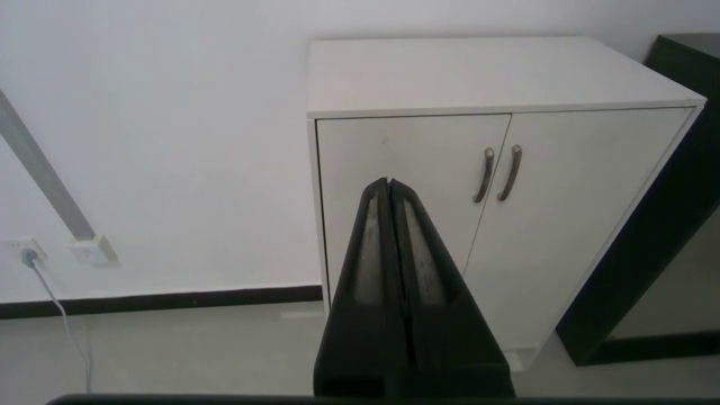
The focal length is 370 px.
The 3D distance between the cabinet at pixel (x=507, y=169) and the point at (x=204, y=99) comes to fifty-nine centimetres.
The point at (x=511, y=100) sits forty-eight centimetres from the camera.
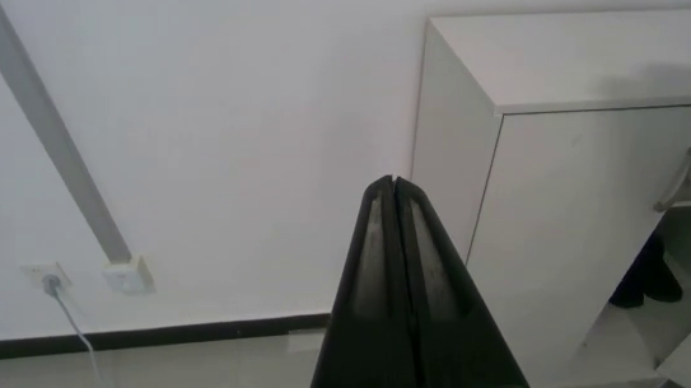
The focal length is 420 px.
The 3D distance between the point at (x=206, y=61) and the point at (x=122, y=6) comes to thirteen centimetres.
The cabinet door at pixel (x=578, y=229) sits fifty-two centimetres from the camera.
